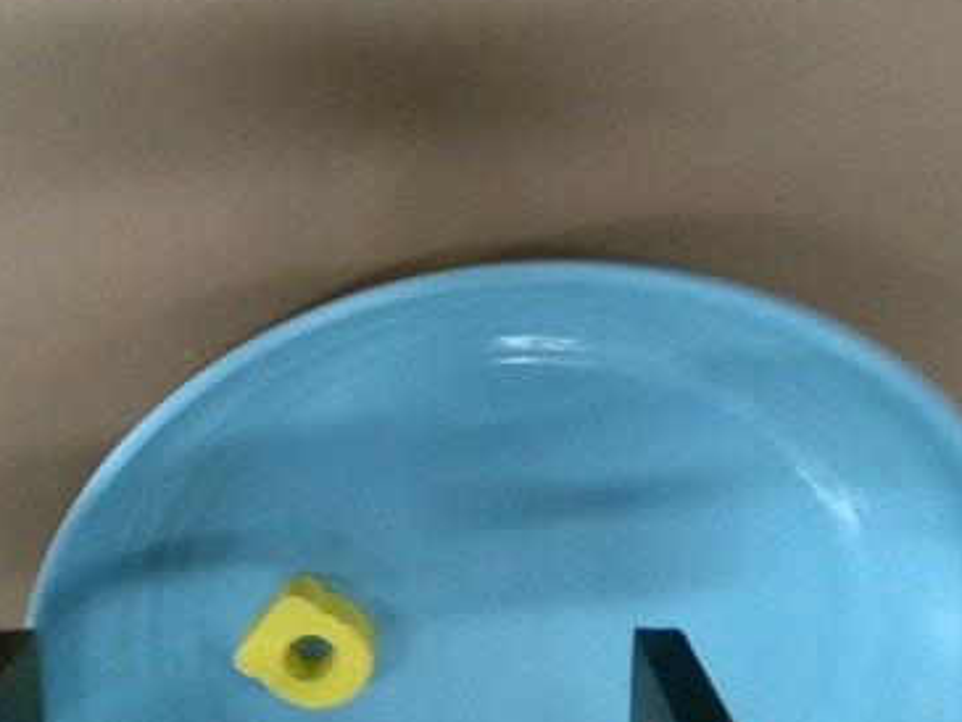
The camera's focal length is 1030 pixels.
How big is the gap between the gripper tips and the blue plate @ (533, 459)? Measure in inches. Digits only. Answer: 2
